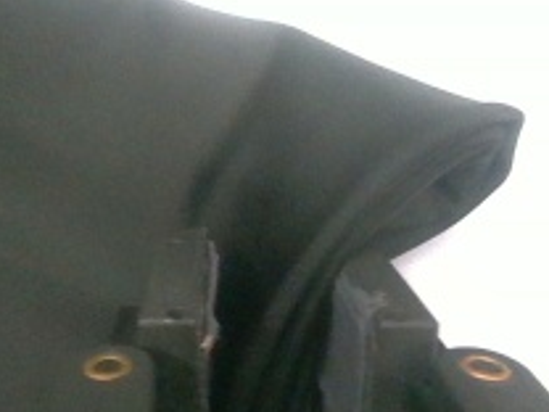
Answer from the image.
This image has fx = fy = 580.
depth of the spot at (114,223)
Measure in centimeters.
About 12.1 centimeters.
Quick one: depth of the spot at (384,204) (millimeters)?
That's 100 millimeters.
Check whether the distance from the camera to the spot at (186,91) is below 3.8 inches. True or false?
false
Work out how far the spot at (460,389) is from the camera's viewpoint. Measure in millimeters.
Its depth is about 65 millimeters.
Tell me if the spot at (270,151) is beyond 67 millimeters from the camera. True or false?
true
